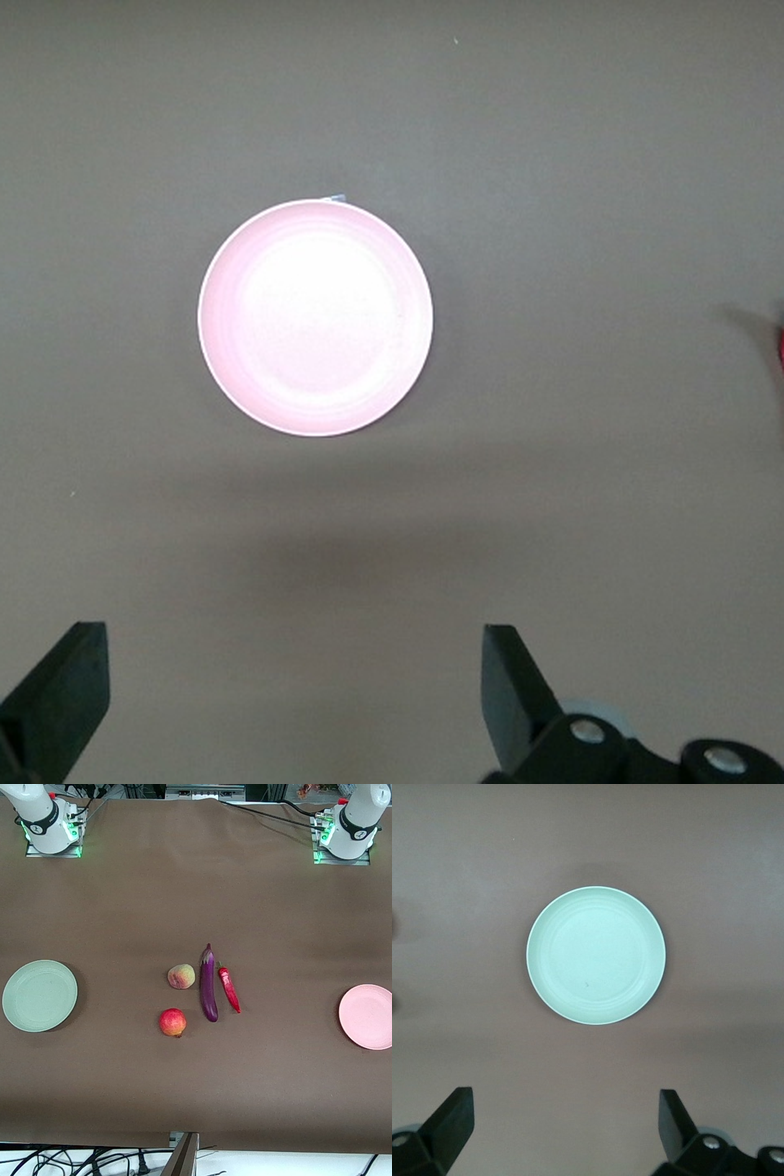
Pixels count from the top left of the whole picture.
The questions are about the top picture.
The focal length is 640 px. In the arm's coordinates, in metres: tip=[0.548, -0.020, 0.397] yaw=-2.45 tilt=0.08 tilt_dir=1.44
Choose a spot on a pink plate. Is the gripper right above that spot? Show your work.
Pink plate: at (314, 319)
Spot straight below the gripper: (351, 406)
Error right in the image ≈ -0.031 m
Error up in the image ≈ 0.076 m
Image right, in the arm's axes = (cos(yaw), sin(yaw)) = (cos(-2.45), sin(-2.45)) = (-0.770, -0.638)
Image up, in the arm's axes = (-sin(yaw), cos(yaw)) = (0.638, -0.770)
Move = error right · image right + error up · image up = -0.031 · (-0.770, -0.638) + 0.076 · (0.638, -0.770) = (0.072, -0.039) m
New position = tip + move = (0.548, -0.020) + (0.072, -0.039) = (0.620, -0.059) m
Distance to move = √(0.072² + (-0.039)²) = 0.082 m
Lined up (within 0.02 m)? 0.082 ≥ 0.02, so no
